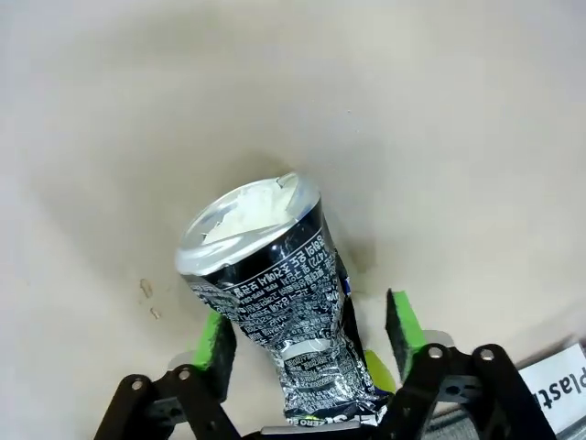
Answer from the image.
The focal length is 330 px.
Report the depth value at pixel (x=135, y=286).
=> approximately 0.14 m
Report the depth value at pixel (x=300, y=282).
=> approximately 0.10 m
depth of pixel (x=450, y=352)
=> approximately 0.10 m
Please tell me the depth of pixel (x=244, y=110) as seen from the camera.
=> approximately 0.12 m
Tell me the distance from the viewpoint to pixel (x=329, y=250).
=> approximately 0.10 m
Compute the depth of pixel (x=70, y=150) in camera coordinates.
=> approximately 0.12 m
